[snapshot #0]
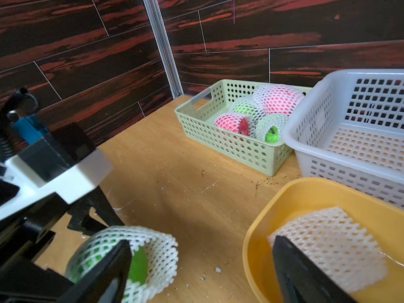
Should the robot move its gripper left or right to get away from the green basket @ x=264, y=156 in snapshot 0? left
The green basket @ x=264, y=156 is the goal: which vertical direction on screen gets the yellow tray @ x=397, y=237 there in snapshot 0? up
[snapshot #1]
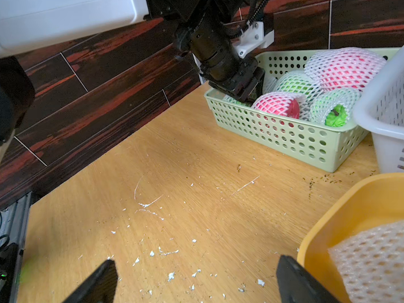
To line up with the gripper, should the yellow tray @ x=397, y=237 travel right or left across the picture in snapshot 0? left
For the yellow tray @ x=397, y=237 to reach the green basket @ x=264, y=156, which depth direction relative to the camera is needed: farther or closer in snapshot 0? farther
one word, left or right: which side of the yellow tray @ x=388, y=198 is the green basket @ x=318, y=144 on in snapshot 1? left
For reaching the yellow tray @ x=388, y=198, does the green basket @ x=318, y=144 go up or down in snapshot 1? down
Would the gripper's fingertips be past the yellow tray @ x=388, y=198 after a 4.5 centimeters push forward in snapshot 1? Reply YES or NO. NO
